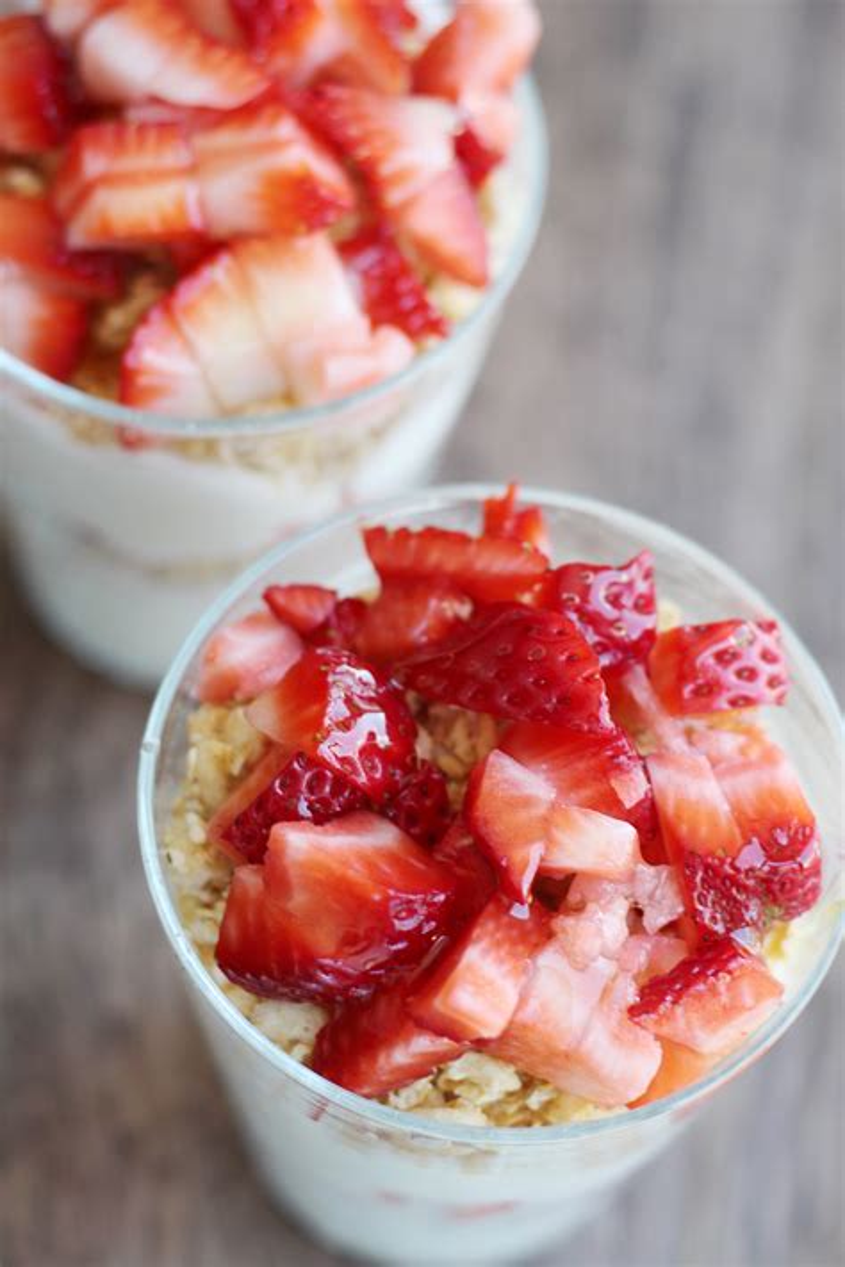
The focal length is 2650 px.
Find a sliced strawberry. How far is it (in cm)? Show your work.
Position in the image: (334, 909)
Endpoints: (218, 948), (448, 872)
Size in the image = sqrt((448 - 218)**2 + (948 - 872)**2) = 242 px
Real size ~ 2.6 cm
Depth = focal length * real size / size in the image = 2650 * 2.6 / 242 = 28.5 cm
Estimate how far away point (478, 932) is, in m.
0.280
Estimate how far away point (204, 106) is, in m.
0.348
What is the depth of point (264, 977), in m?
0.287
